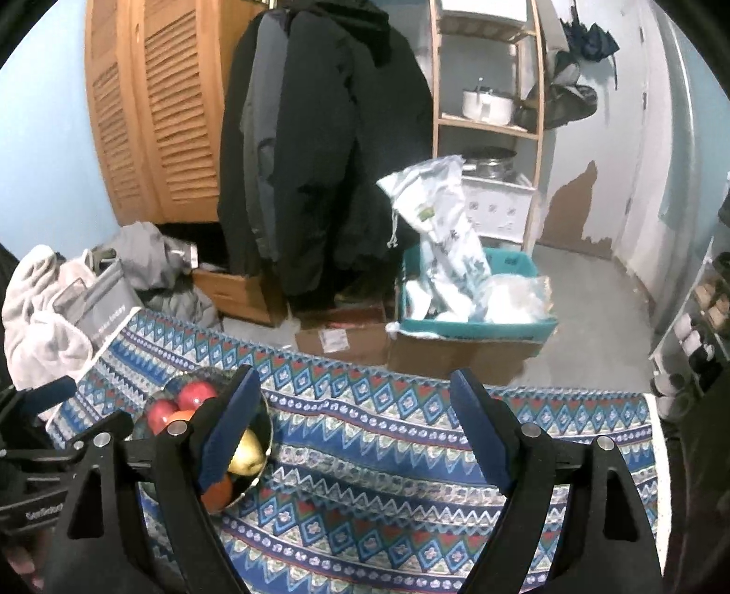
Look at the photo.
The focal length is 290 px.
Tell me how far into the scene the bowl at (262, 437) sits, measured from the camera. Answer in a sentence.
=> I'd say 327 mm.
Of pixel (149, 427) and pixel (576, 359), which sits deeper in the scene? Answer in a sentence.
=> It's pixel (576, 359).
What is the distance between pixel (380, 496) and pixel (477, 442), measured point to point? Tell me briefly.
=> Just about 290 mm.
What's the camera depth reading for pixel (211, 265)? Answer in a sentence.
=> It's roughly 986 mm from the lens.
